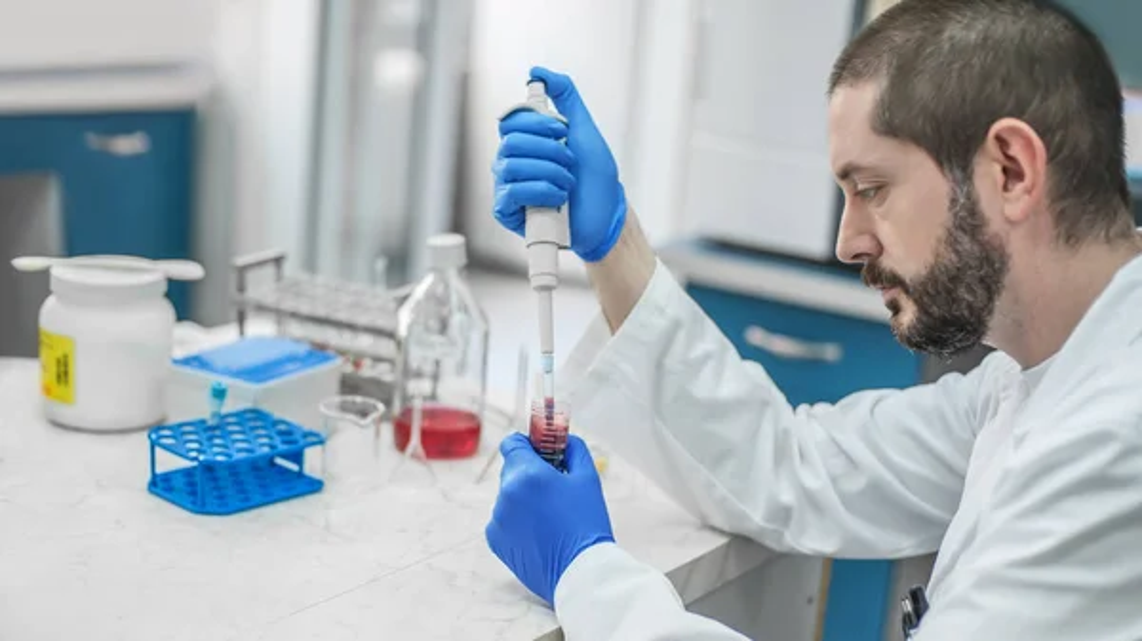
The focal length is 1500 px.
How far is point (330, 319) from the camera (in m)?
1.73
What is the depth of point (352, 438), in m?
1.56
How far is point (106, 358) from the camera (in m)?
1.54
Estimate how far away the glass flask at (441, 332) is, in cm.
166.7
